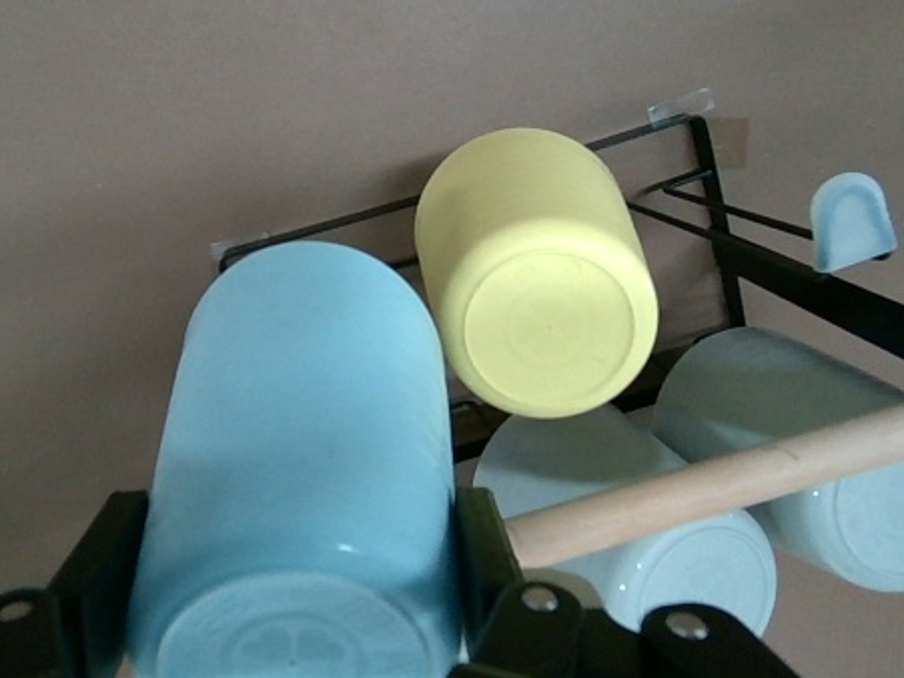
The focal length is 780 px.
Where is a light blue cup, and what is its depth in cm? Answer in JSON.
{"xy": [297, 570], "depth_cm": 11.2}
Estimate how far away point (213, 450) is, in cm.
13.2
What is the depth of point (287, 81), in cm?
34.3
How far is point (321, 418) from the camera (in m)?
0.134
